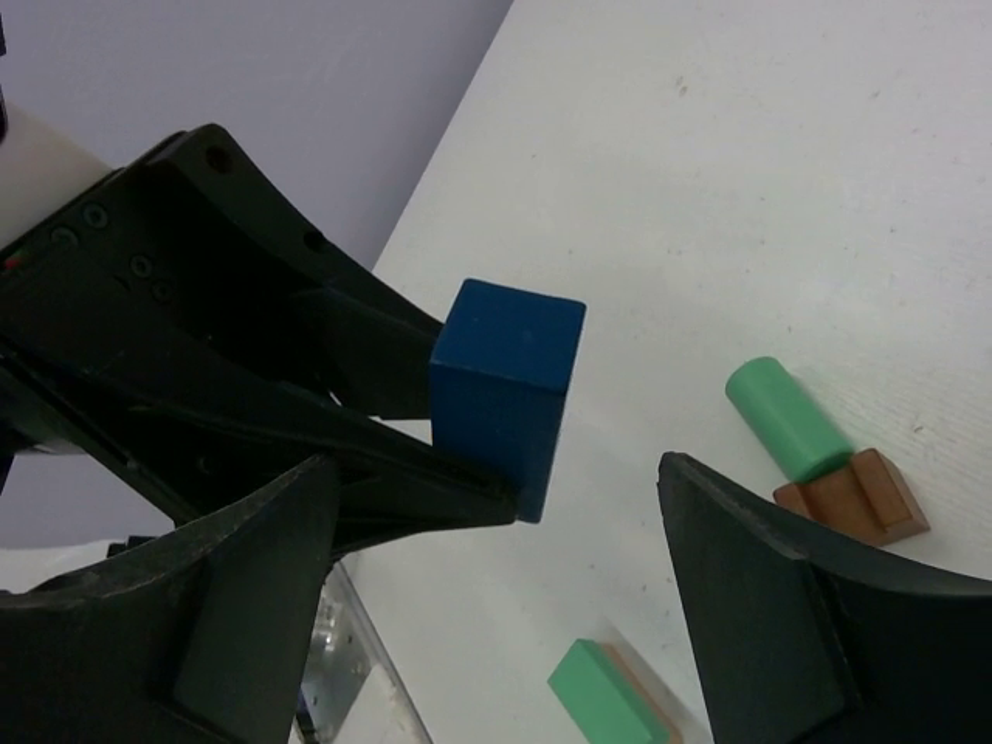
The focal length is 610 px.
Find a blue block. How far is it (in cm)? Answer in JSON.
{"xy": [504, 389], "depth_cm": 14.0}
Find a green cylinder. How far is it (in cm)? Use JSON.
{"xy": [789, 416], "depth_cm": 27.0}
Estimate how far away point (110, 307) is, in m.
0.137
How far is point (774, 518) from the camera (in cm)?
9.9
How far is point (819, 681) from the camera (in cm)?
7.5
